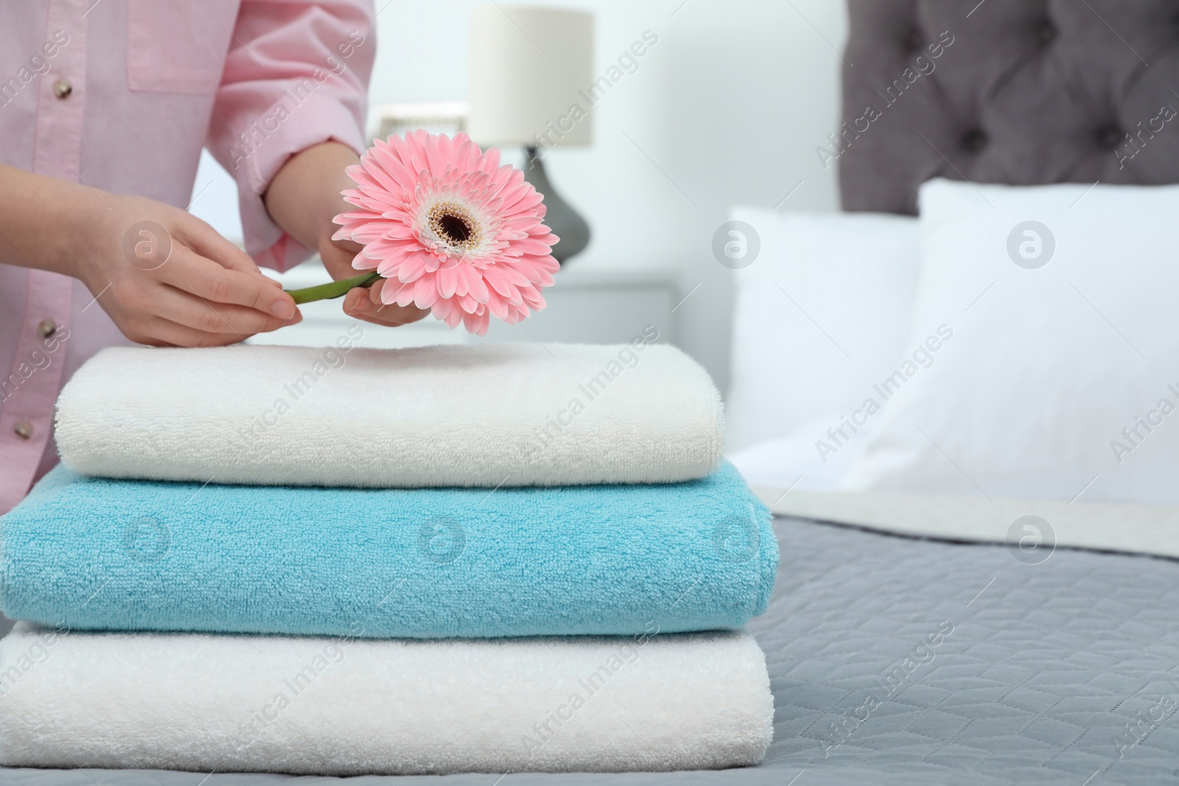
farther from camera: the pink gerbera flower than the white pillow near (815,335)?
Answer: no
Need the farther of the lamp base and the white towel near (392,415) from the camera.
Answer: the lamp base
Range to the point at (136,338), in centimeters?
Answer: 88.7 centimetres
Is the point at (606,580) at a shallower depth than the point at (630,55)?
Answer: yes
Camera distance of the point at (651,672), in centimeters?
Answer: 78.5 centimetres
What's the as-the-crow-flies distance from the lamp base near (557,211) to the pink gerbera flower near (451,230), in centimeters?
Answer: 141.4 centimetres
